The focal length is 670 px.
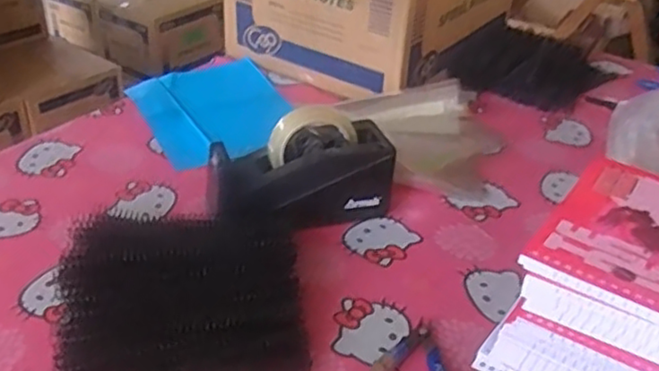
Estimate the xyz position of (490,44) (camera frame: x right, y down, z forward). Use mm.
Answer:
(278, -244, 1168)

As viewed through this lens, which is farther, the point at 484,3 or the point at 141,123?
the point at 484,3

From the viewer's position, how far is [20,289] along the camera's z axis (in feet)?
2.12

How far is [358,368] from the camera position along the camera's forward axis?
590mm

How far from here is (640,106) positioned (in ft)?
2.20

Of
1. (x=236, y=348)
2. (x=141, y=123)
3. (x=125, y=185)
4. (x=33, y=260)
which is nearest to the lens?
(x=236, y=348)

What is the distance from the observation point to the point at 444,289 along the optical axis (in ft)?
2.27

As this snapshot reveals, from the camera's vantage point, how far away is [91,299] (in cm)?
58.6

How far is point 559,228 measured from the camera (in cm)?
41.4

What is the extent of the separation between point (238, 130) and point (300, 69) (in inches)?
6.17

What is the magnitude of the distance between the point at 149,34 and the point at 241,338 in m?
2.42

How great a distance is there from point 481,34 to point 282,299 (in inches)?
29.54

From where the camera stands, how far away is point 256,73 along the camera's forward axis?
1063 mm

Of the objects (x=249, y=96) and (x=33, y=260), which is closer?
(x=33, y=260)

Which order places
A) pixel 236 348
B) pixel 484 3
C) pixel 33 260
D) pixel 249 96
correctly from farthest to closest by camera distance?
pixel 484 3 → pixel 249 96 → pixel 33 260 → pixel 236 348

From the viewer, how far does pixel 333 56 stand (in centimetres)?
103.1

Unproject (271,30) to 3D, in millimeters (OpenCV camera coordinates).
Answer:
(-95, -253, 1084)

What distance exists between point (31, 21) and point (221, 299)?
84.41 inches

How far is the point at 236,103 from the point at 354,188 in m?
0.36

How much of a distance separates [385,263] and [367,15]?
1.346ft

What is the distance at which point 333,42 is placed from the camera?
1017 millimetres

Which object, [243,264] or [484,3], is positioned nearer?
[243,264]

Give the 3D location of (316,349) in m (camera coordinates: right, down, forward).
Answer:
(-0.012, 0.149, 0.605)
